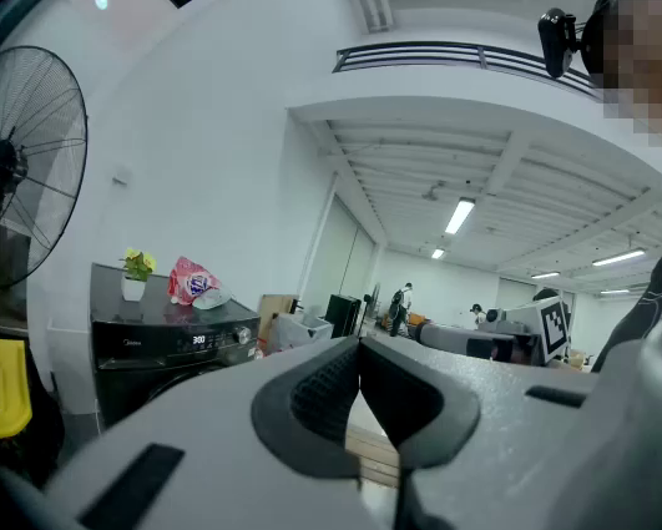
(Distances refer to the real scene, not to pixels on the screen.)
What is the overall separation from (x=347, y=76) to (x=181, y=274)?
1853 millimetres

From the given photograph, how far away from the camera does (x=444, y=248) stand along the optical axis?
14.551 ft

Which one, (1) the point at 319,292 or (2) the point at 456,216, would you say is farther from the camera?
(1) the point at 319,292

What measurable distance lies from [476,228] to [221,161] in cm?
388.4

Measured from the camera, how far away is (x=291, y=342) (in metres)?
1.841

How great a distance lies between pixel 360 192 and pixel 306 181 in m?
1.523

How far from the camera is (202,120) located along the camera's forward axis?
2.897ft

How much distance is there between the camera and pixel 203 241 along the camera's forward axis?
1.198 m

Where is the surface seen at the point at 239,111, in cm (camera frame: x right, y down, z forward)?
(-70.2, -109.0, 106.3)

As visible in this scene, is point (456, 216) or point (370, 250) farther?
point (370, 250)

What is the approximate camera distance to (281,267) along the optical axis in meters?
2.026

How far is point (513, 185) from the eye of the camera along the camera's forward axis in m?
1.465

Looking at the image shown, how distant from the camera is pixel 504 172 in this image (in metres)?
1.271

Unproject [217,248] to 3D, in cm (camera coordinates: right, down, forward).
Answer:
(-84.5, -10.6, 131.1)

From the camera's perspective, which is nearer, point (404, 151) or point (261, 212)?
point (261, 212)

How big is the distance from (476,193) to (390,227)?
2.771 meters

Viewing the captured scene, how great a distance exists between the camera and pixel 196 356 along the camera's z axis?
0.519 m

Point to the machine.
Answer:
[166,347]
